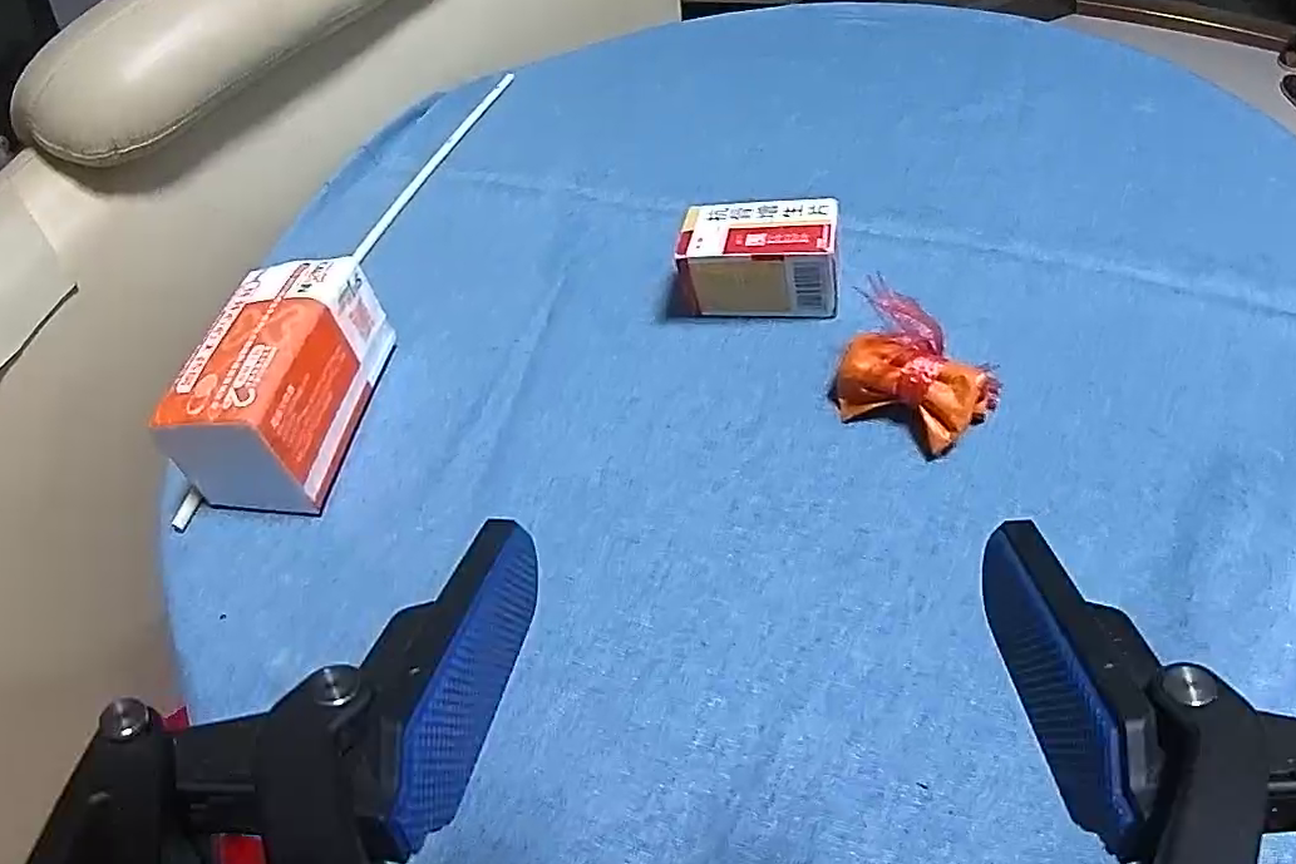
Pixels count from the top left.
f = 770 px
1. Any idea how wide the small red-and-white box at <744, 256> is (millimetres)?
approximately 82 millimeters
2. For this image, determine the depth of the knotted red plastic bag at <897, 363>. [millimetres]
approximately 344 millimeters
